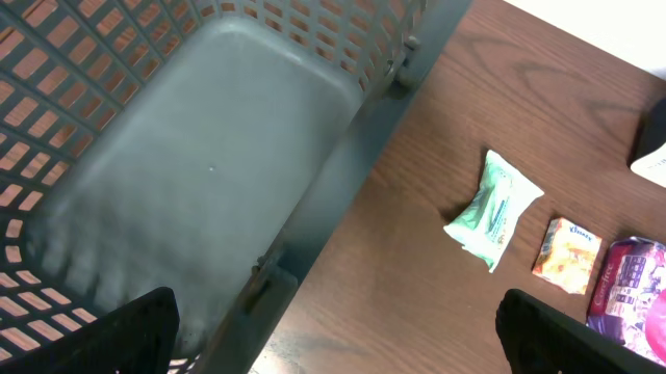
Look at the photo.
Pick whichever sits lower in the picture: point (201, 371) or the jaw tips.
Point (201, 371).
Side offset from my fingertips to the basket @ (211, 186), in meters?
Left by 0.138 meters.
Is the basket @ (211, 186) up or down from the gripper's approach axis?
Down.
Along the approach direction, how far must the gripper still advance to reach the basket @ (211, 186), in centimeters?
27.0 centimeters.
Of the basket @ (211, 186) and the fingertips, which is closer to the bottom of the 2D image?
The fingertips.
